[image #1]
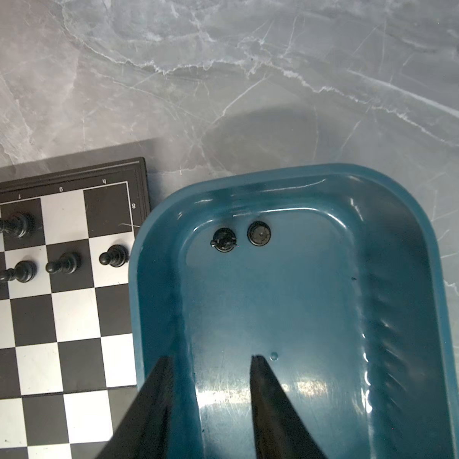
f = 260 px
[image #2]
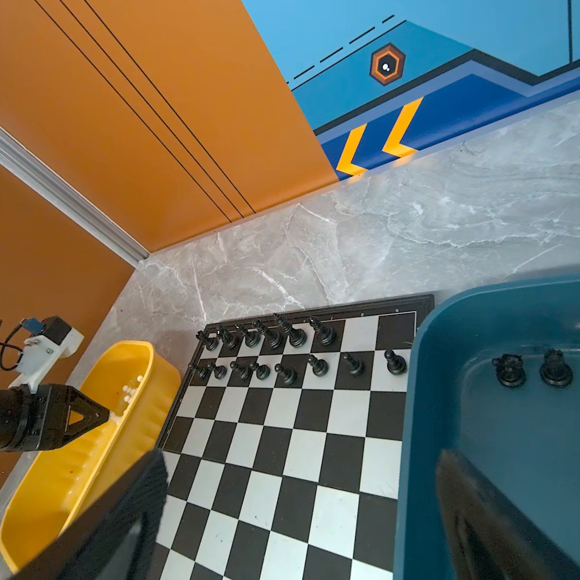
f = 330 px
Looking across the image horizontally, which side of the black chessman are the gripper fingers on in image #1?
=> right
